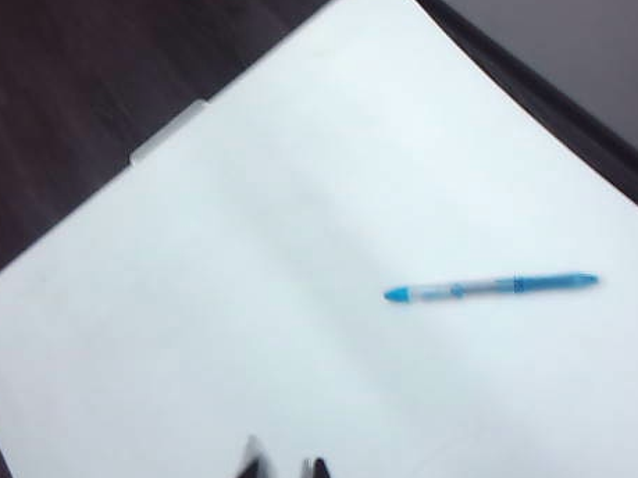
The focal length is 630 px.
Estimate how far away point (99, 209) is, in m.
0.52
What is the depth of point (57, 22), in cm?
166.0
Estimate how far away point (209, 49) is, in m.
1.50
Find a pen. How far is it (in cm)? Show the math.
Pixel: (569, 281)
Endpoints: (384, 296), (597, 278)
Span in the image = sqrt((597 - 384)^2 + (296 - 278)^2) = 214 px
Physical span ≈ 13.9 cm
Distance = focal length * physical span / span in the image = 630 * 13.9 / 214 = 40.9 cm
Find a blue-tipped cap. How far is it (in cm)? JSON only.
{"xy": [399, 295], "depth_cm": 43.0}
